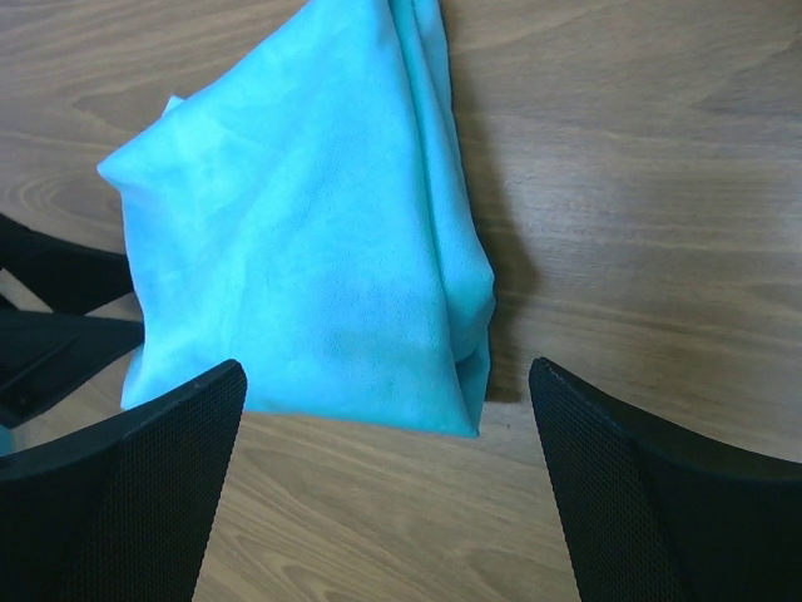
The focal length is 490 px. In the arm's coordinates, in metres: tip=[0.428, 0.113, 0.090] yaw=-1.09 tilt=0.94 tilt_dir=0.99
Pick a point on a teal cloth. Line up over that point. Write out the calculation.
Teal cloth: at (302, 241)
Spot straight below the gripper: (446, 348)
Error right in the image: about -0.059 m
Error up in the image: about 0.041 m
Image right, in the arm's axes = (cos(yaw), sin(yaw)) = (cos(-1.09), sin(-1.09)) = (0.462, -0.887)
Image up, in the arm's axes = (-sin(yaw), cos(yaw)) = (0.887, 0.462)
Move = error right * image right + error up * image up = -0.059 * (0.462, -0.887) + 0.041 * (0.887, 0.462) = (0.009, 0.071) m
Target = tip + move = (0.428, 0.113) + (0.009, 0.071) = (0.437, 0.184) m
Length of the move = sqrt(0.009^2 + 0.071^2) = 0.072 m
Lined up already (within 0.02 m)? 0.072 >= 0.02, so no
